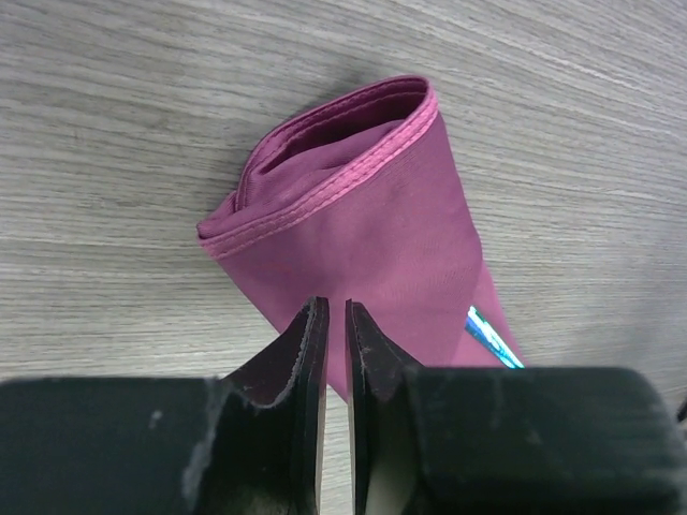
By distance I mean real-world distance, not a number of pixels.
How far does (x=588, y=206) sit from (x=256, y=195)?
0.605ft

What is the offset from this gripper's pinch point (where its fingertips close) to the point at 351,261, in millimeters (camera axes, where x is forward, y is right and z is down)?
(10, 6, -18)

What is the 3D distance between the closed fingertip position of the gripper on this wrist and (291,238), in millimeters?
30

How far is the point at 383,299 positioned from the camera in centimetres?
17.3

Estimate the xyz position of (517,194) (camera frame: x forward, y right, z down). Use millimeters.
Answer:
(203, 84, -31)

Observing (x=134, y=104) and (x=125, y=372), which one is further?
(x=125, y=372)

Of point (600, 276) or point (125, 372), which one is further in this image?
point (600, 276)

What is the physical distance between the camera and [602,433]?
0.03m

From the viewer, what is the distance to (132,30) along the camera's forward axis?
11.9 centimetres

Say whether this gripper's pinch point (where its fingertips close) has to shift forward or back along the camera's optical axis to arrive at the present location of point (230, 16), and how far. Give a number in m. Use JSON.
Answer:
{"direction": "back", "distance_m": 0.022}

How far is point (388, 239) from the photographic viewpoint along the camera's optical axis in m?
0.16

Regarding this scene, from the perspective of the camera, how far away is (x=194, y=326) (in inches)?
6.21

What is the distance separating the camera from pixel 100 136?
124 millimetres

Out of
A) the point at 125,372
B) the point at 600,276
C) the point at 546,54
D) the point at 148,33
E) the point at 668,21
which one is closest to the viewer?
the point at 148,33

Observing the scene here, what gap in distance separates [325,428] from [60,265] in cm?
13.4

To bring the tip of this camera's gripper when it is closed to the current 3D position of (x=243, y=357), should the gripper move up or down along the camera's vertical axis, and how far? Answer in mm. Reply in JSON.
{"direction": "down", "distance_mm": 22}

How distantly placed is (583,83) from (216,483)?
8.87 inches

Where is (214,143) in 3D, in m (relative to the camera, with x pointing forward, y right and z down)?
(0.138, -0.043, -0.038)

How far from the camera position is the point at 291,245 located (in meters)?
0.14

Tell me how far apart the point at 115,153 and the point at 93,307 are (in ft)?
0.17

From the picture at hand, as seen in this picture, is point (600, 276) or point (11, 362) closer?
point (11, 362)

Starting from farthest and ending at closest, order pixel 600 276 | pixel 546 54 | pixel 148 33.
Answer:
pixel 600 276 → pixel 546 54 → pixel 148 33

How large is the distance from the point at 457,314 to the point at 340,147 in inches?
3.88

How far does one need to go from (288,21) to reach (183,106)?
43mm

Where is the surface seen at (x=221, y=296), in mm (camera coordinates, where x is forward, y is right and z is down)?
(158, -46, 14)

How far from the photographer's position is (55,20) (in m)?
0.11

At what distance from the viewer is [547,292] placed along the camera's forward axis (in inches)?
9.40
